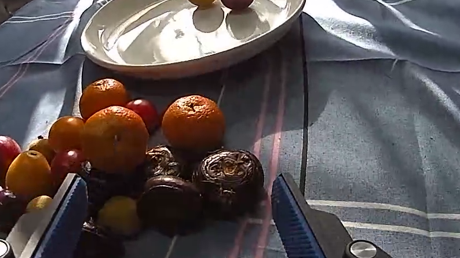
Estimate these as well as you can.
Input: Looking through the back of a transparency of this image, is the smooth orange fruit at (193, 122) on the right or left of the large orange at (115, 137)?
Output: left
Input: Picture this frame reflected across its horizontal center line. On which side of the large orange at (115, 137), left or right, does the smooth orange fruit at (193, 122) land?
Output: right
